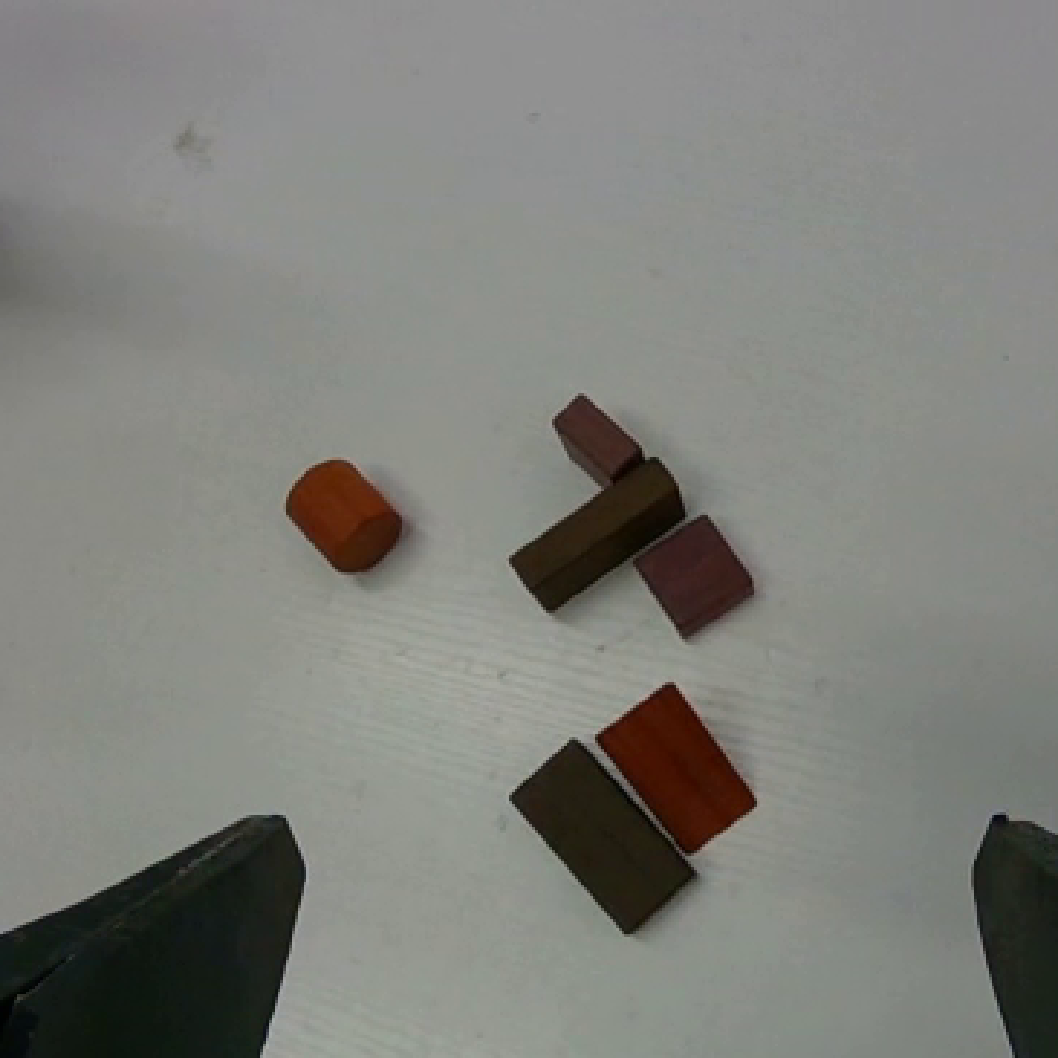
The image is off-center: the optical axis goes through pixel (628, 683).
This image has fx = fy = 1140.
Give three numbers, x, y, z, in metres: the position of the orange cylinder relative to the camera, with axes x forward, y left, z up. (0.383, 0.097, 0.057)
